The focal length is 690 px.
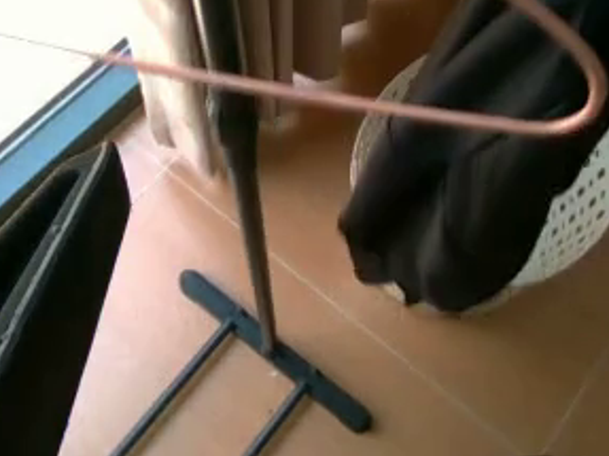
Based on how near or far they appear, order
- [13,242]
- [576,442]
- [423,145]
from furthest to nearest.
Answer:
[576,442] > [423,145] > [13,242]

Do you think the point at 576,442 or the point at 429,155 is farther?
the point at 576,442

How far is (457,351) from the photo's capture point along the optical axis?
1.212 m

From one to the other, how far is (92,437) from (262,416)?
27.8 cm

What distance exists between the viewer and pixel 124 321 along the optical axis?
1.235 metres

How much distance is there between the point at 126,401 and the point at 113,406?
0.021m

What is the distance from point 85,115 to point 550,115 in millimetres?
1093

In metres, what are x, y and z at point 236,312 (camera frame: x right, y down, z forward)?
(-0.120, 0.149, 1.219)

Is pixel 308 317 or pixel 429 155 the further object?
pixel 308 317

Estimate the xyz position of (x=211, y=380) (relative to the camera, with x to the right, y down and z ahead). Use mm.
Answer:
(-160, 261, 1196)

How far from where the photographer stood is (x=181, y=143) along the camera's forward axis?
1.262 metres

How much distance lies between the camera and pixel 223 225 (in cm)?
131.1

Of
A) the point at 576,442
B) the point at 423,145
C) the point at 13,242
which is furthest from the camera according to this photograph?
the point at 576,442

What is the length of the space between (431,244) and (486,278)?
50mm

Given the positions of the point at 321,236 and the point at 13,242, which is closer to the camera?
the point at 13,242

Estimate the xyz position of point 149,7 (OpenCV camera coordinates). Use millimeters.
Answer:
(-207, -294, 912)

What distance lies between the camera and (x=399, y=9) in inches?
59.45

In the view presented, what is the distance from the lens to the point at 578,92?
1.277 ft

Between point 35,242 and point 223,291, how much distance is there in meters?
1.104

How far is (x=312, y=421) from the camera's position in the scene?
116.6 cm

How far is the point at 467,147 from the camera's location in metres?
0.472

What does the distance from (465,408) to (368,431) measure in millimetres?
172

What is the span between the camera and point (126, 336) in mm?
1224
